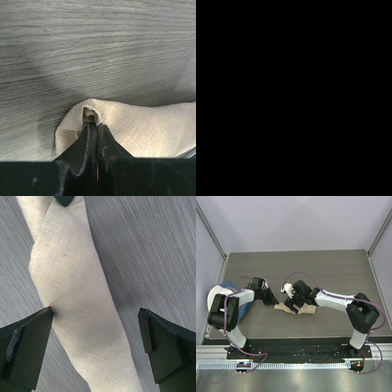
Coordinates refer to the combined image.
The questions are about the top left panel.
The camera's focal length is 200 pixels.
ok so point (49,35) and the roll at (157,128), which one is further away from the camera in this shot
Reply in plain English. Answer: The roll at (157,128) is deeper.
Please report how much more distance separates the camera from point (164,132) than from point (9,67). Roughly is fine. Reply in plain English. Answer: Depth difference is 8cm.
What's the distance to point (174,44) from the camera position? Roughly is fine. Reply in plain English. Answer: 19cm.
